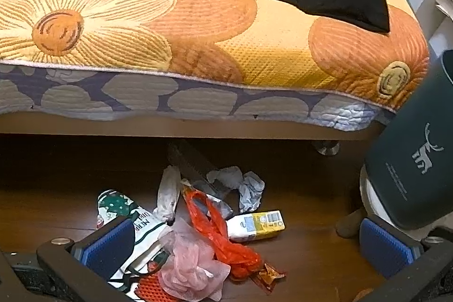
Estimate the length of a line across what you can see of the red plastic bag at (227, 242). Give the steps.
True size ≈ 20.5 cm
Edge pixels: (188, 189), (250, 274)
Size in pixels = √((250 - 188)² + (274 - 189)²) = 105 px
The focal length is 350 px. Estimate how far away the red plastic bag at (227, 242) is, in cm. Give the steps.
Depth = focal length × true size / size in pixels = 350 × 20.5 / 105 = 68.3 cm
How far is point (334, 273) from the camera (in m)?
0.729
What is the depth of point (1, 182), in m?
0.667
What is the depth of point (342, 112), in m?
0.598
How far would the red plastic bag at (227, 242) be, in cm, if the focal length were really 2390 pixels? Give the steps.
Depth = focal length × true size / size in pixels = 2390 × 20.5 / 105 = 466.6 cm
